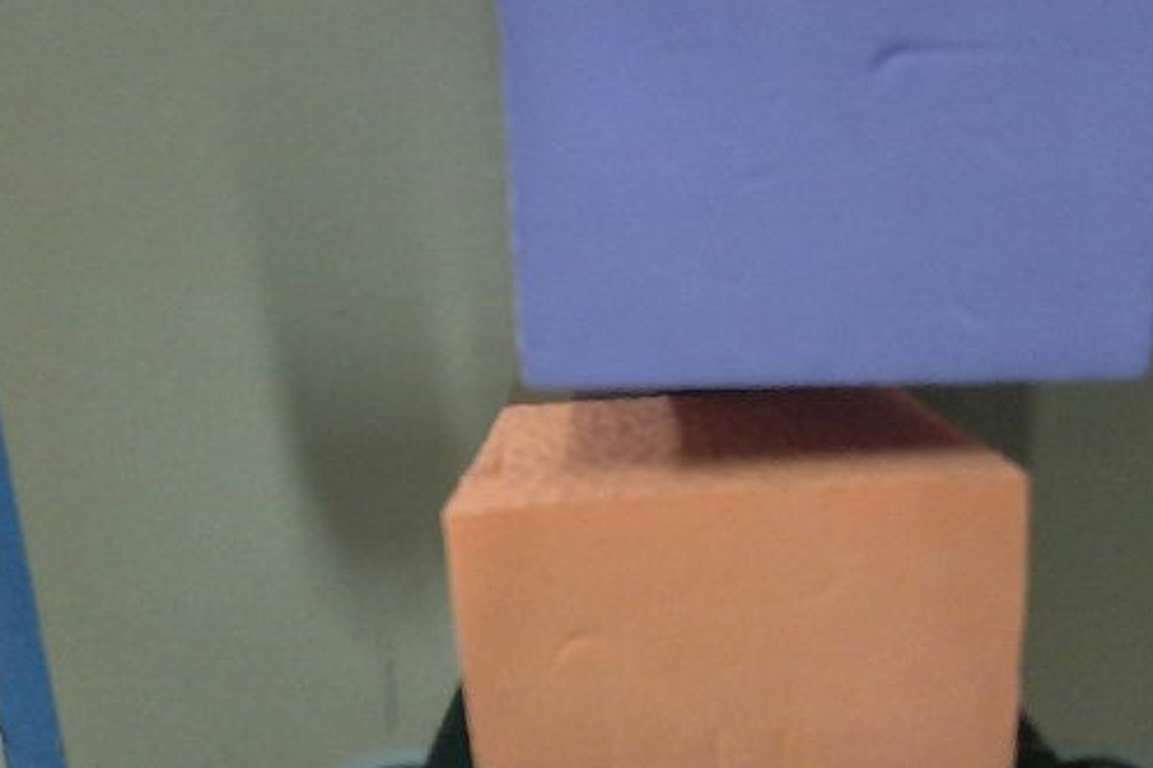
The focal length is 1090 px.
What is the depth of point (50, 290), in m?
0.162
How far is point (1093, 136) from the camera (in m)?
0.097
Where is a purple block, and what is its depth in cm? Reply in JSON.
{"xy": [841, 108], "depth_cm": 9.6}
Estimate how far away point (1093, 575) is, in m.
0.173
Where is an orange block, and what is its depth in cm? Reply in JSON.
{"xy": [743, 608], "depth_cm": 10.9}
